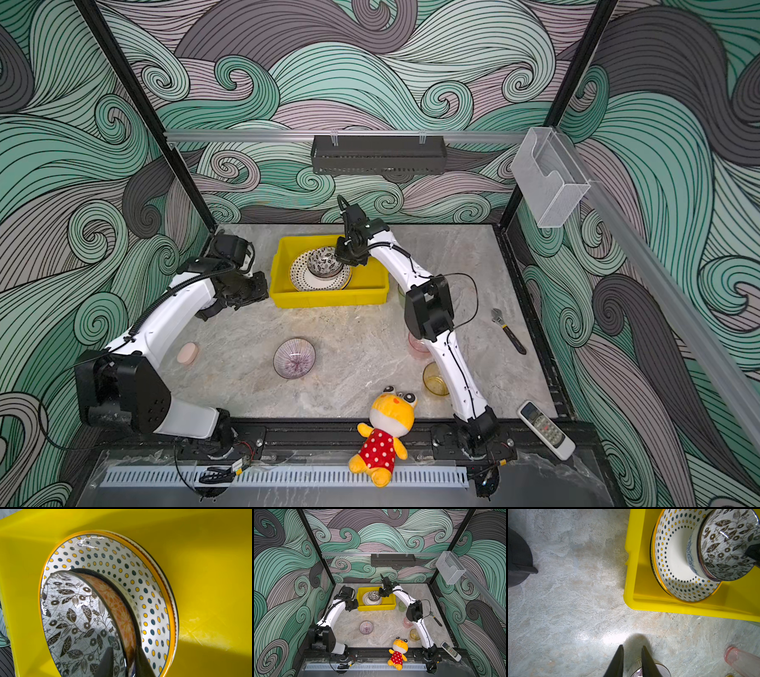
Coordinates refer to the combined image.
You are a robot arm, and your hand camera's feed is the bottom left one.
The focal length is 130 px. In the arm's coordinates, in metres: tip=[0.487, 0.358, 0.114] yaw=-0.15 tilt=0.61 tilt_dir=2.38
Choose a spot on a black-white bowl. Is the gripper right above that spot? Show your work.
Black-white bowl: at (78, 622)
Spot straight below the gripper: (149, 619)
Offset right in the image ≈ -0.075 m
Offset up in the image ≈ -0.004 m
Image right, in the arm's axes = (cos(yaw), sin(yaw)) = (cos(-0.15), sin(-0.15)) = (0.989, -0.149)
Image up, in the arm's axes = (-sin(yaw), cos(yaw)) = (0.149, 0.989)
Move = offset right × image right + offset up × image up = -0.075 × (0.989, -0.149) + (-0.004) × (0.149, 0.989) = (-0.075, 0.007) m
New position = tip + move = (0.487, 0.358) + (-0.075, 0.007) = (0.412, 0.365) m
Length of the move = √((-0.075)² + 0.007²) = 0.075 m
Lined up (within 0.02 m)? 0.075 ≥ 0.02, so no
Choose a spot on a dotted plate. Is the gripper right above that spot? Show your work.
Dotted plate: at (148, 590)
Spot straight below the gripper: (149, 619)
Offset right in the image ≈ 0.001 m
Offset up in the image ≈ 0.034 m
Image right, in the arm's axes = (cos(yaw), sin(yaw)) = (cos(-0.15), sin(-0.15)) = (0.989, -0.149)
Image up, in the arm's axes = (-sin(yaw), cos(yaw)) = (0.149, 0.989)
Move = offset right × image right + offset up × image up = 0.001 × (0.989, -0.149) + 0.034 × (0.149, 0.989) = (0.006, 0.033) m
New position = tip + move = (0.487, 0.358) + (0.006, 0.033) = (0.493, 0.391) m
Length of the move = √(0.006² + 0.033²) = 0.034 m
Lined up (within 0.02 m)? 0.034 ≥ 0.02, so no
